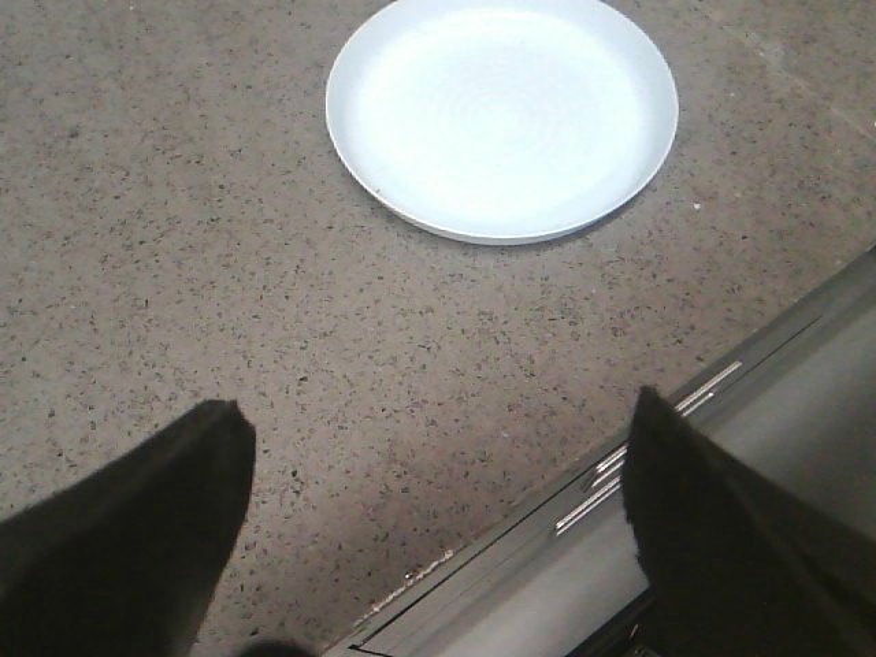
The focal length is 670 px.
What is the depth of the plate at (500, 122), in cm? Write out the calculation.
Actual size ≈ 18.0 cm
Edges: (327, 121), (676, 121)
Size in pixels = 676 - 327 = 349 px
Distance from the camera = focal length · actual size / size in pixels = 670 · 18.0 / 349 = 34.6 cm
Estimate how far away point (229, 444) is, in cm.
10.3
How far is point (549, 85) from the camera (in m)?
0.38
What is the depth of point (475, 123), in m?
0.36
